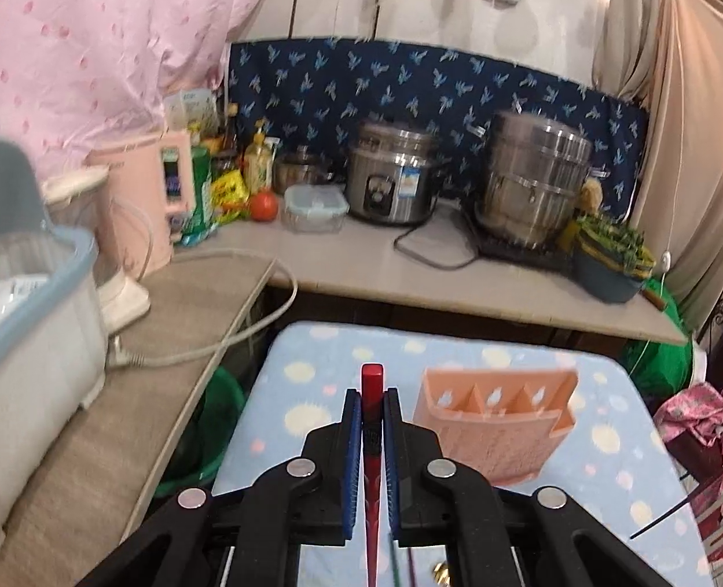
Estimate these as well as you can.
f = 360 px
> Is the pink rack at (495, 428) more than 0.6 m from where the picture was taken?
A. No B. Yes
A
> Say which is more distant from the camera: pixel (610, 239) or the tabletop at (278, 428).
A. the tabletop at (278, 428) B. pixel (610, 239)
B
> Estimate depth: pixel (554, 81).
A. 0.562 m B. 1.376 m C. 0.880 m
C
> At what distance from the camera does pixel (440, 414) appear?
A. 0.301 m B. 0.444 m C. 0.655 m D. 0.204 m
A
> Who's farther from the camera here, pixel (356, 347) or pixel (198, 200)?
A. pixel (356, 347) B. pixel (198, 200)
B
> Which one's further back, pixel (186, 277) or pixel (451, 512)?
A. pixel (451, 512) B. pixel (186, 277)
B
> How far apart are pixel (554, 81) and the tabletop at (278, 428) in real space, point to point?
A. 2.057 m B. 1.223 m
B
